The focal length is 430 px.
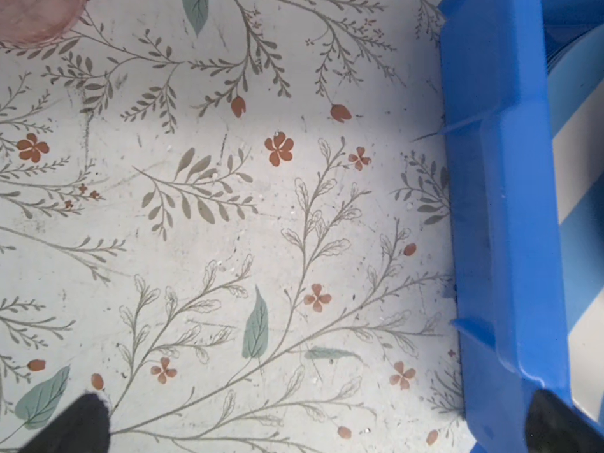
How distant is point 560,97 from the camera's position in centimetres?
19.5

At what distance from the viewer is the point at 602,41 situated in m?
0.195

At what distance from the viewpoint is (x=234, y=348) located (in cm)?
24.0

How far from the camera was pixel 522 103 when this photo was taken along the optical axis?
0.145 metres

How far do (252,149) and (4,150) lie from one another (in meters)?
0.127

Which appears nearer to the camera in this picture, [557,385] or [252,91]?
[557,385]

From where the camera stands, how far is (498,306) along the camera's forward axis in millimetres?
158

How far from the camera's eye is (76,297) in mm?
231

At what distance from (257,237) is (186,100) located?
80 millimetres

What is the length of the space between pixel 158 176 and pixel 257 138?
5.6cm

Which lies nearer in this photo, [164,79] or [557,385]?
[557,385]

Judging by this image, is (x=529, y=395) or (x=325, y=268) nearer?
(x=529, y=395)

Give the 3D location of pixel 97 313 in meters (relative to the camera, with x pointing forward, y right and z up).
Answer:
(0.232, -0.106, -0.040)

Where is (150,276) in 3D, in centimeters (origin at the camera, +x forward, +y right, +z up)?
(23.3, -8.0, -2.3)

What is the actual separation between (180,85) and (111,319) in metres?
0.120

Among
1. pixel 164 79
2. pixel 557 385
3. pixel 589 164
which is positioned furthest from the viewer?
pixel 164 79

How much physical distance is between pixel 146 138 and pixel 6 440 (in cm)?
15.7

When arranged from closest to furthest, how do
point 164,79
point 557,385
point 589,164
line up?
1. point 557,385
2. point 589,164
3. point 164,79

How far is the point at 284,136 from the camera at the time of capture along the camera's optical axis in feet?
0.771

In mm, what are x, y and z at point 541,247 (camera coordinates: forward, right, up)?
(148, 83, -6)

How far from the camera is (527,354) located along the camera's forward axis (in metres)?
0.150

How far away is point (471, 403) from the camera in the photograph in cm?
23.8

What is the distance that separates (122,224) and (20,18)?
101 mm
